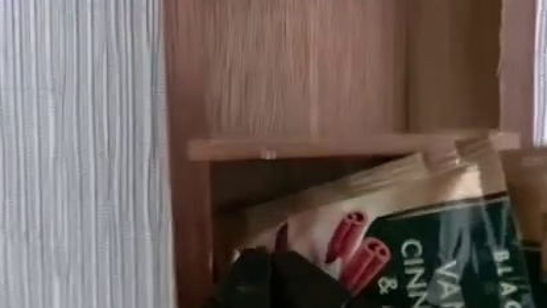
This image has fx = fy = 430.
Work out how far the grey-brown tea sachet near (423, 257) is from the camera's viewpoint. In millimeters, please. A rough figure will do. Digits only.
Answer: 100
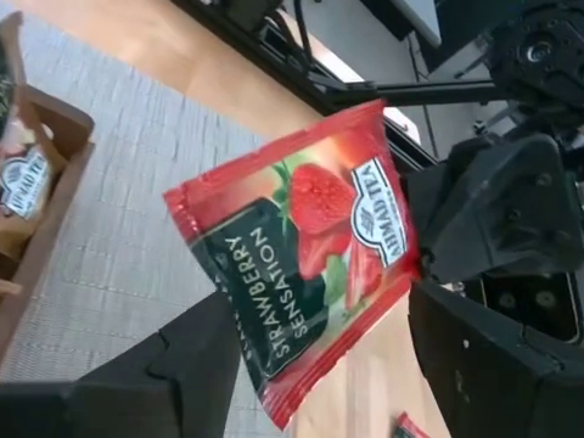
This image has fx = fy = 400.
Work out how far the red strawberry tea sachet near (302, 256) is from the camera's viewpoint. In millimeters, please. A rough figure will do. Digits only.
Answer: 105
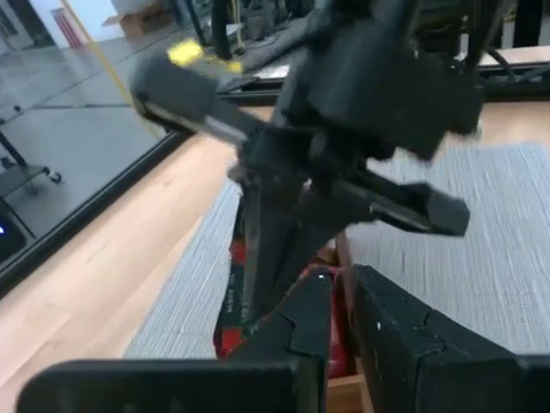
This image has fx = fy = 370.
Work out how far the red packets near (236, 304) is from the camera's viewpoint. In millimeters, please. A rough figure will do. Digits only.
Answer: 208
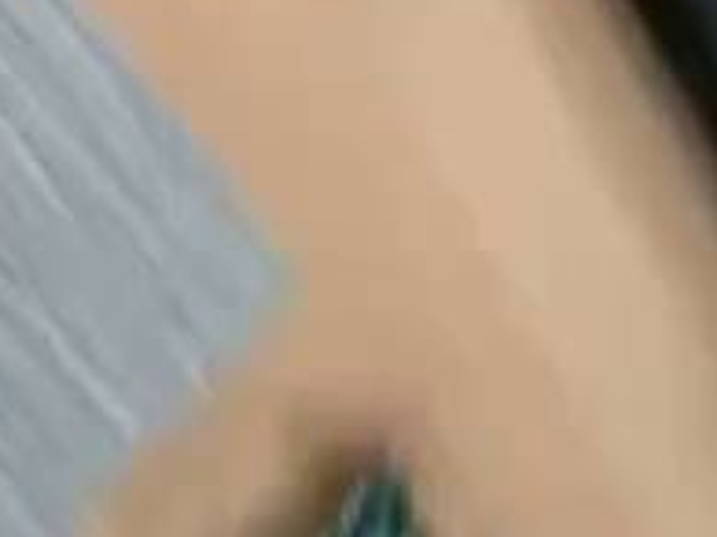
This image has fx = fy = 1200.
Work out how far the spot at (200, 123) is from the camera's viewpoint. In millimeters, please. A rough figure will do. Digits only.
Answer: 213
